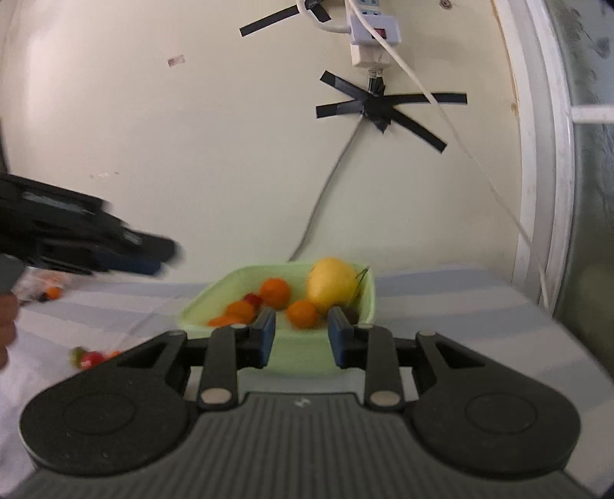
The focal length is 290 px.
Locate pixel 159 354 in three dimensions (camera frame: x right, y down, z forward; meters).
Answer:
(-0.044, 0.033, 0.077)

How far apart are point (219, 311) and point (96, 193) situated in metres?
0.40

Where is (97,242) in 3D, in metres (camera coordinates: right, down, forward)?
(-0.131, -0.004, 0.149)

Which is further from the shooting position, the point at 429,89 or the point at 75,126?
the point at 75,126

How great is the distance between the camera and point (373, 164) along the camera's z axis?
15.38 inches

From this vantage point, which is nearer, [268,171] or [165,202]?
[268,171]

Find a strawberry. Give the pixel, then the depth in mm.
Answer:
[89,359], 213 mm

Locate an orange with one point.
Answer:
[53,293]

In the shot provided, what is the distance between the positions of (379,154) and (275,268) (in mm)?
216

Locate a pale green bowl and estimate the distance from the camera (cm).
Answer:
(215, 303), 30.0 cm

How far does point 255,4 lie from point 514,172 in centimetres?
49.6

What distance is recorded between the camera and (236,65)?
1.187 feet

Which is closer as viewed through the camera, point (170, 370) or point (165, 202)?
point (170, 370)

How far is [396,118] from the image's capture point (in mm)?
359

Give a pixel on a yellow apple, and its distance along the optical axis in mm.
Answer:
(331, 286), 291 mm

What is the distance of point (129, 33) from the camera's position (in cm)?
34.7

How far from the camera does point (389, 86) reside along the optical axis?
0.35m

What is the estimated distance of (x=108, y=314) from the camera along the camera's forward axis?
1.194 ft

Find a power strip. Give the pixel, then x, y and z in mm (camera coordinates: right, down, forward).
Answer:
[362,34], at (75, -262, 272)

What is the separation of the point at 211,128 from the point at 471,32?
0.45m

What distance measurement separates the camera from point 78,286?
492 millimetres

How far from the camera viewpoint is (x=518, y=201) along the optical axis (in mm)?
371

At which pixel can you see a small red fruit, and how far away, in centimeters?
(251, 298), 33.3 centimeters
